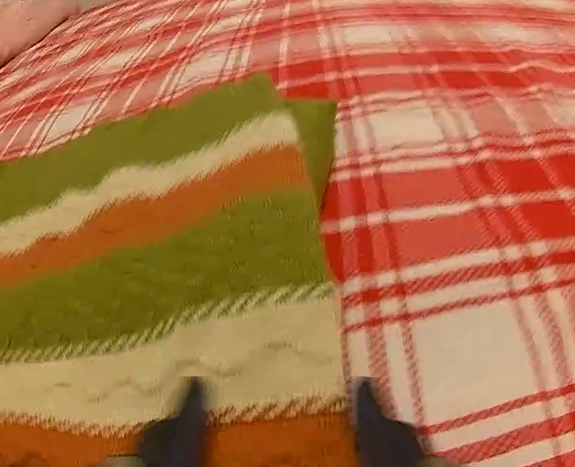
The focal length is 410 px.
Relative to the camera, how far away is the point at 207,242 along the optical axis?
0.179 metres

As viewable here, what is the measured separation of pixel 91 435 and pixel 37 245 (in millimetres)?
132

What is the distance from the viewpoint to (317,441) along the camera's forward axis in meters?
0.115

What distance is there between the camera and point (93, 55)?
58.1 centimetres

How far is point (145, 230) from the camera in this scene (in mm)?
193

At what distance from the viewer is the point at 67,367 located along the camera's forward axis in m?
0.152

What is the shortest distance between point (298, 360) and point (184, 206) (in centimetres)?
10.1

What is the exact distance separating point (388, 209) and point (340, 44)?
9.12 inches

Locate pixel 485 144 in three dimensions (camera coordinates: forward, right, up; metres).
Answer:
(0.233, 0.123, 0.058)

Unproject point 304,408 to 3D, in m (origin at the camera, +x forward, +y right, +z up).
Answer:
(0.122, 0.006, -0.055)

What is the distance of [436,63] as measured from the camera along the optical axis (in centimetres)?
31.7

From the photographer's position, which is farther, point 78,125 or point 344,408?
point 78,125

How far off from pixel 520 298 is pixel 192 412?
0.442ft

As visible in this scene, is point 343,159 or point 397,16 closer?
point 343,159

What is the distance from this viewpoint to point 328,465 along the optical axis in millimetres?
111

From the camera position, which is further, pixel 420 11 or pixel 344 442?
pixel 420 11

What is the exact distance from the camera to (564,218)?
0.586ft

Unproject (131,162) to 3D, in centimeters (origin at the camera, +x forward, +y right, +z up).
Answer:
(24.4, -9.7, 4.6)

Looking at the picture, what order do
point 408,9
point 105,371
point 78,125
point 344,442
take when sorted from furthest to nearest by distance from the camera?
1. point 408,9
2. point 78,125
3. point 105,371
4. point 344,442

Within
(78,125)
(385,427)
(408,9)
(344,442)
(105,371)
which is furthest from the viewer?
(408,9)

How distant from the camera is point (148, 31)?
0.593 m

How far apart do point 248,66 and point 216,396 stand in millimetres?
313

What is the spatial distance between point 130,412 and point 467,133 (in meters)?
0.243
